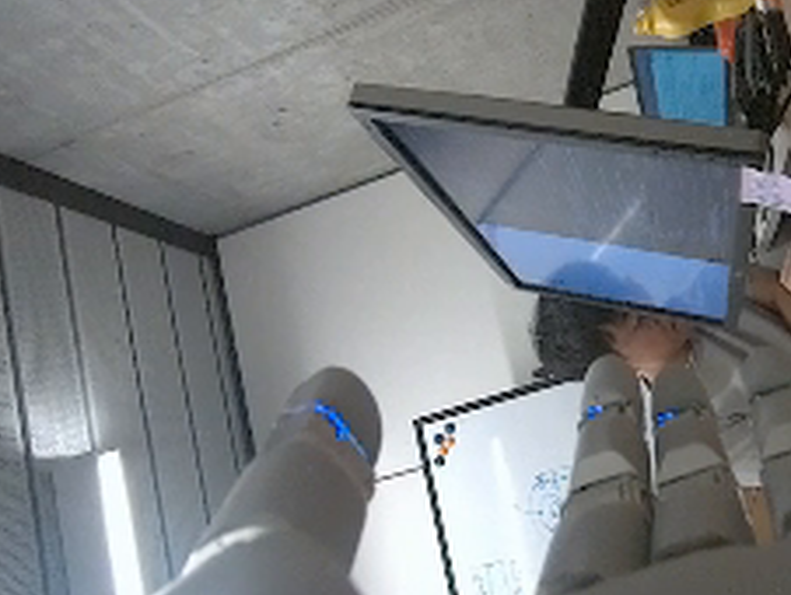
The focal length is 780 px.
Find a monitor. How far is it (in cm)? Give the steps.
Pixel: (586, 194)
Edges: (420, 186), (750, 228)
Size in pixels = sqrt((750 - 420)^2 + (228 - 186)^2) = 333 px
Real size ≈ 35.0 cm
Distance = focal length * real size / size in pixels = 780 * 35.0 / 333 = 82.0 cm
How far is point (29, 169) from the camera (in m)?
1.925
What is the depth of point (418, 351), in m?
2.434
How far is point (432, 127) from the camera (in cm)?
69.4
